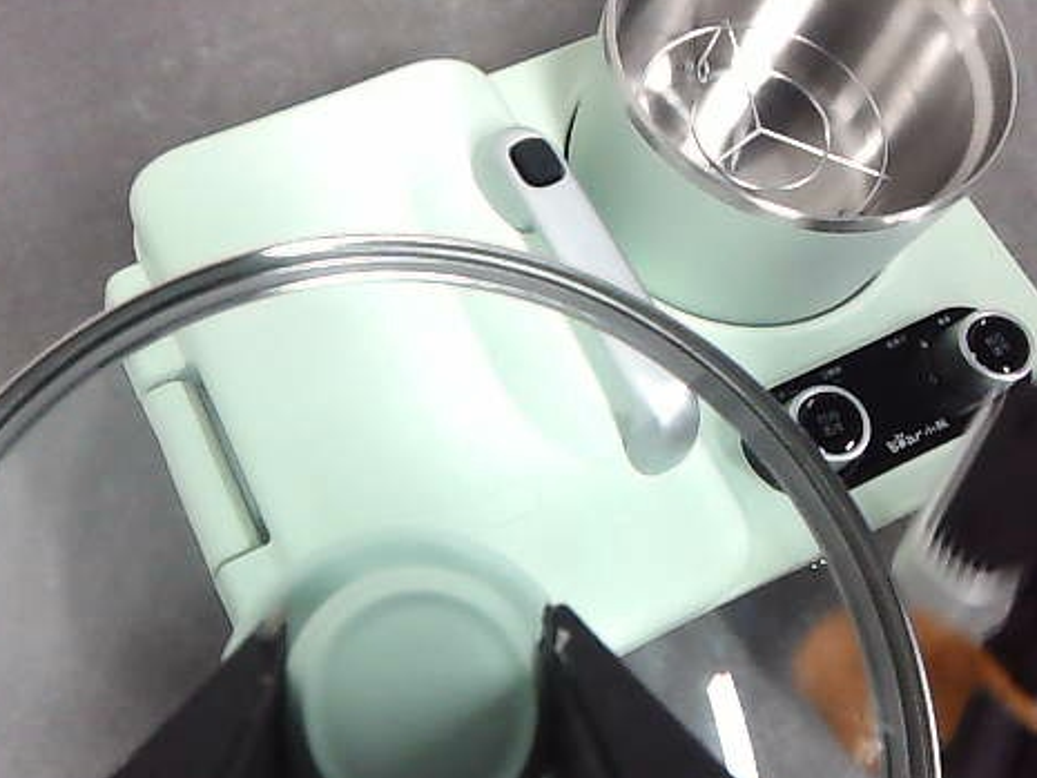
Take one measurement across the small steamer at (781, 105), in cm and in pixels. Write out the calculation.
True size ≈ 15.8 cm
Opposite edges: (583, 104), (1011, 108)
Size in pixels = √((1011 - 583)² + (108 - 104)²) = 428 px
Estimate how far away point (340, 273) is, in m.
0.178
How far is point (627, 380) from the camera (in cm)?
35.8
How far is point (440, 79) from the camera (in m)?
0.433
